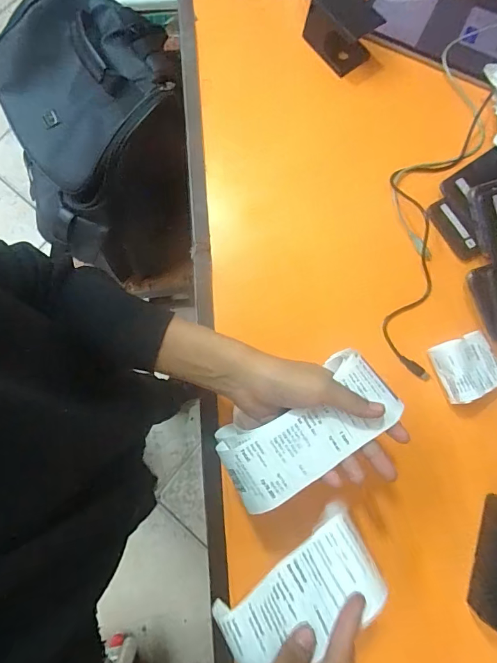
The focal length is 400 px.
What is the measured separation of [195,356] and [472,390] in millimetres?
291

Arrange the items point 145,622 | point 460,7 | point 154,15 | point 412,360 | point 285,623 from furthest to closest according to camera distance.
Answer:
point 145,622, point 154,15, point 460,7, point 412,360, point 285,623

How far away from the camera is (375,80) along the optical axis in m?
0.497

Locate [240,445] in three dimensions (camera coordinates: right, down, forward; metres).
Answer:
(-0.008, 0.084, 0.322)

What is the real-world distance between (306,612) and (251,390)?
150mm

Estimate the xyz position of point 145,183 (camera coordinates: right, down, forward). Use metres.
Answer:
(-0.154, -0.221, 0.570)

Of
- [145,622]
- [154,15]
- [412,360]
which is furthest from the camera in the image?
[145,622]

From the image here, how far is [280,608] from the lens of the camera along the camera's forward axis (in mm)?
304

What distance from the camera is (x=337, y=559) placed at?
0.997 ft

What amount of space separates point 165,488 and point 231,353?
0.984 meters

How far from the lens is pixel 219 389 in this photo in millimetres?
323

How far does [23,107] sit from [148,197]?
23.1cm

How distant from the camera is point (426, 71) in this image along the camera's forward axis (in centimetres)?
49.4

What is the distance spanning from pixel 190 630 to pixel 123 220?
1.139 m

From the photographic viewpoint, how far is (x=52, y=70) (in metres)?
0.533

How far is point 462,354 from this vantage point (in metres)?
0.436

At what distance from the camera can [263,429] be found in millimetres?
322

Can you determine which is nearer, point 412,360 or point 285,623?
point 285,623

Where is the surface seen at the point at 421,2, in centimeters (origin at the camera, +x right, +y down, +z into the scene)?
(23.1, -44.1, 50.5)

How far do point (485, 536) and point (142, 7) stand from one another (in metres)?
0.918

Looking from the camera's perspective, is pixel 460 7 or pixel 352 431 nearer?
pixel 352 431

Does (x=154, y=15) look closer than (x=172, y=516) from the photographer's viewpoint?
Yes

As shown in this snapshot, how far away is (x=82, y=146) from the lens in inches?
22.06
